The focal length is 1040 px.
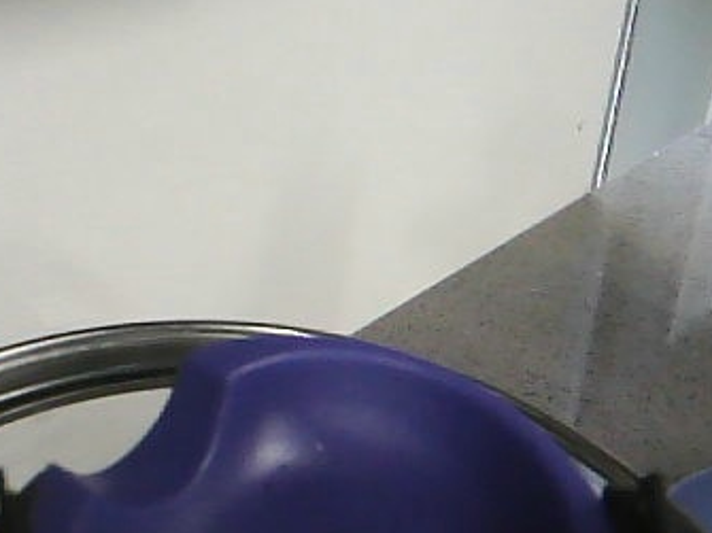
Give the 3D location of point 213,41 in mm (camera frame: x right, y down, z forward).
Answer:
(-62, -98, 455)

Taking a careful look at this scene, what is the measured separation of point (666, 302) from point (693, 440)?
13.9 cm

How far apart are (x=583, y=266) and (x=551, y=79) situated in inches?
5.09

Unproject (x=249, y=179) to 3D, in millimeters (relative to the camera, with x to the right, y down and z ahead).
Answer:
(-52, -42, 506)

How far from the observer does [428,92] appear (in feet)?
1.96

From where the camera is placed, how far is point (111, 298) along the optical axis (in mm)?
463

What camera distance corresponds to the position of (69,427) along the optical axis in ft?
0.68

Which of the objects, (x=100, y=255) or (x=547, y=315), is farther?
(x=547, y=315)

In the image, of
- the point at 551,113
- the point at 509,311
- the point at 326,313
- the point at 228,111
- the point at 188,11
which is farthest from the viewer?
the point at 551,113

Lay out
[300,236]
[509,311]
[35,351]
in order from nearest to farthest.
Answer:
[35,351] < [300,236] < [509,311]

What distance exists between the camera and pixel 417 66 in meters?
0.58

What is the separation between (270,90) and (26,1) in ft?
0.46

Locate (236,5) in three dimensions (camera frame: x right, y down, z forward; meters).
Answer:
(-0.052, -0.114, 0.457)

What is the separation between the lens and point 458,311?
2.172ft

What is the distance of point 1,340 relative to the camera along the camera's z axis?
42.4 cm

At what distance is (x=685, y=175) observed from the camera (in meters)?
0.86

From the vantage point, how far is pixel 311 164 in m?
0.54

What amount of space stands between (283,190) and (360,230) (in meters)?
0.08

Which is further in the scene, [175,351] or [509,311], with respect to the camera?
[509,311]

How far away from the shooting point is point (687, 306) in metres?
0.69

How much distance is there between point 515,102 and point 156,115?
0.997 ft

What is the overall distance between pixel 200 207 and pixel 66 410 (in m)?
0.29

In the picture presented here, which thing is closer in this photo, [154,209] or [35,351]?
[35,351]
